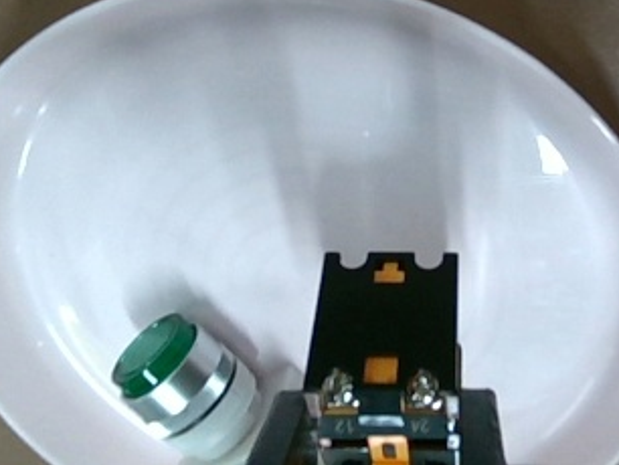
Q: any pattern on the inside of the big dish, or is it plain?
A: plain, glossy
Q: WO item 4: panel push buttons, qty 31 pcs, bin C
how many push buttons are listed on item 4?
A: 31 pcs
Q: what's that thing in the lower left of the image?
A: It's a push button with a green cap and a silver collar.
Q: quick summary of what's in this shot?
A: A glossy white dish holding a green-topped push button, with a black electrical part with screw terminals and orange bits at the bottom of the frame.
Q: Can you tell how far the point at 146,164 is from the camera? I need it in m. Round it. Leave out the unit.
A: 0.19
